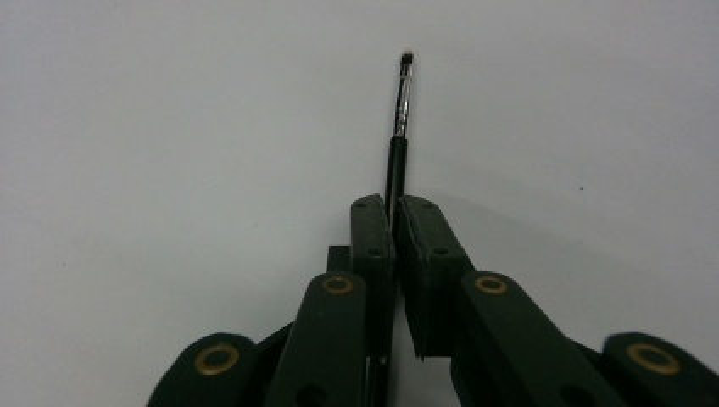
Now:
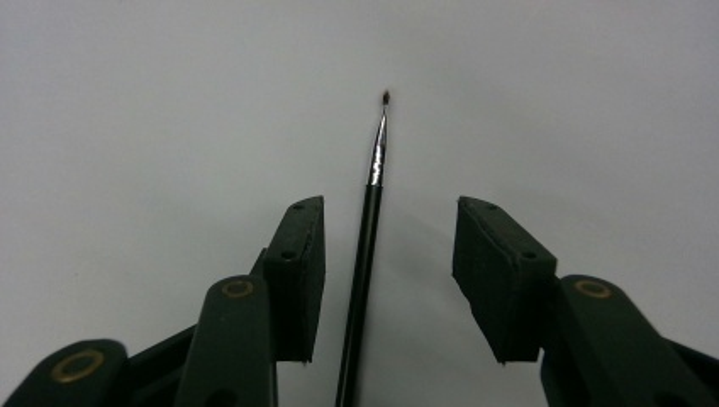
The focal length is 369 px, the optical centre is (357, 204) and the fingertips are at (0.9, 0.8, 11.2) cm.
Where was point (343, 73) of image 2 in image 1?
[361, 40]
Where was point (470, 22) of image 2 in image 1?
out of view
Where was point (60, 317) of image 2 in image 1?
[43, 312]
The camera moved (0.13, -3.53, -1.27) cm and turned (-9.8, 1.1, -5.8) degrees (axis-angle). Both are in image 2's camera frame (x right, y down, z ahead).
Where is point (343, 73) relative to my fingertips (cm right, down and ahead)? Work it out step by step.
Same point in image 1: (361, 40)
Lens distortion: small
Corrected for the turn = (361, 40) rotated by (9.8, -1.1, 5.8) degrees = (376, -41)
Shift in y = -41 - 73 = -114 px
Pixels from centre = -41 - 204 = -245 px
Depth = (focal length · move down - pixels from centre · move ahead) / shift = (369 · (-3.53) - (-245) · (-1.27)) / (-114) = (-1302.57 - 311.15) / (-114) = -1613.72 / (-114) = 14.2 cm
Right of the camera = (x - centre x) · depth / focal length = (343 - 357) · 14.2 / 369 = -0.5 cm
Down from the camera = (y - centre y) · depth / focal length = (73 - 204) · 14.2 / 369 = -5.0 cm
From the fingertips = (right, down, depth) - fingertips = (-0.5, -5.0, 14.2) - (0.9, 0.8, 11.2) = (-1.4, -5.8, 3.0) cm
Between the fingers? no
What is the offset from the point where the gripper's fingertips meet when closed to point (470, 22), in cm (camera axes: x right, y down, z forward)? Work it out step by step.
Same point in image 1: out of view, so can't triangulate
Depth by eye ≈ 14.4 cm
Right of the camera = (x - centre x) · depth / focal length = (470 - 357) · 14.4 / 369 = 4.4 cm
Down from the camera = (y - centre y) · depth / focal length = (22 - 204) · 14.4 / 369 = -7.1 cm
From the fingertips = (right, down, depth) - fingertips = (4.4, -7.1, 14.4) - (0.9, 0.8, 11.2) = (3.5, -7.9, 3.2) cm
Between the fingers? no
